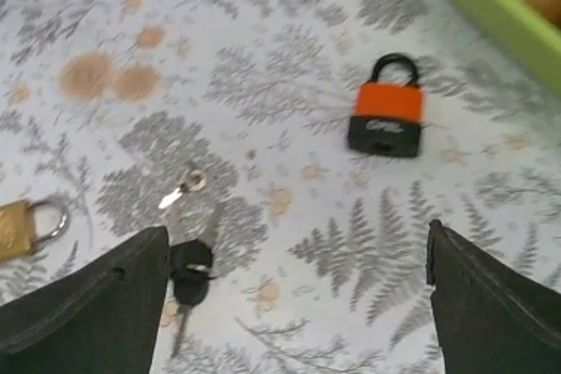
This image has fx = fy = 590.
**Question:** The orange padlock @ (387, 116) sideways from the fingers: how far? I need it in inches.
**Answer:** Right 2 in

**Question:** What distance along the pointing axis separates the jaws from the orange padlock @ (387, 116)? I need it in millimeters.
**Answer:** 171 mm

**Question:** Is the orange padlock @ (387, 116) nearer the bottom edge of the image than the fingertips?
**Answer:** No

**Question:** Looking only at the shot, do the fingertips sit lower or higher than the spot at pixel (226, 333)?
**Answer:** Higher

